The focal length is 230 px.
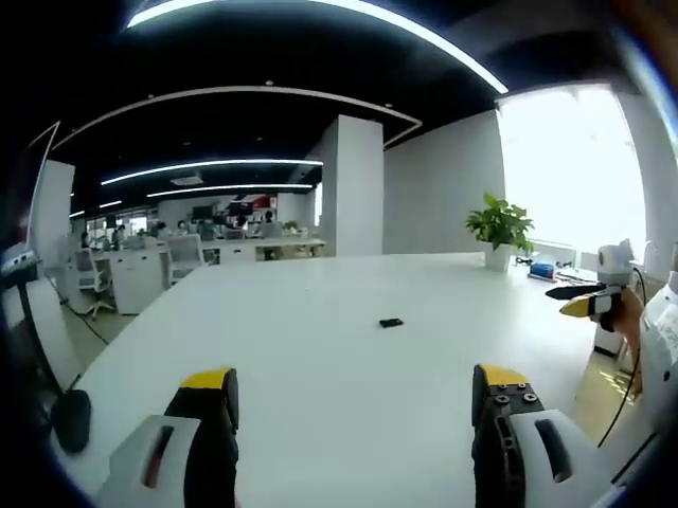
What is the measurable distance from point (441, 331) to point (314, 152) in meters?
4.77

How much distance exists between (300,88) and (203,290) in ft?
8.69

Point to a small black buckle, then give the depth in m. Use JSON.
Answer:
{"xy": [391, 322], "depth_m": 0.401}

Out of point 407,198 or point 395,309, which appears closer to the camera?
point 395,309

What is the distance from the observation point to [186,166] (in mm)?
3711

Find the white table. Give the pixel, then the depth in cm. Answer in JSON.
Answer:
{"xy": [318, 360], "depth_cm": 28.7}

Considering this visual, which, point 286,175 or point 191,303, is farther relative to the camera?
point 286,175

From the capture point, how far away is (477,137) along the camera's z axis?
210.3 cm

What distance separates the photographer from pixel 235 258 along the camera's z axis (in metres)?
2.23

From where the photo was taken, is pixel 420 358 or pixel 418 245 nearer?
pixel 420 358

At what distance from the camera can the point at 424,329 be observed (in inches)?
14.74

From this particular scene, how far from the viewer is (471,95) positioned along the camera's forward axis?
6.012 ft

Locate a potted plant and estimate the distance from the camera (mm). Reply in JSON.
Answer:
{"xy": [500, 228], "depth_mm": 843}

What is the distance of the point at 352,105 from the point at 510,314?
3130 mm

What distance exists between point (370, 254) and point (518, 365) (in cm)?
303.8

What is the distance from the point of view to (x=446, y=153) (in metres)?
2.61

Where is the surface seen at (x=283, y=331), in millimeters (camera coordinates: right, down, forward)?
(-112, 112, 365)

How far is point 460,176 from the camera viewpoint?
2477 millimetres

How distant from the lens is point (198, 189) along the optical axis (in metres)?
4.75

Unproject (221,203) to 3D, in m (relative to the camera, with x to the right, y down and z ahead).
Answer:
(-3.530, -1.752, 5.395)
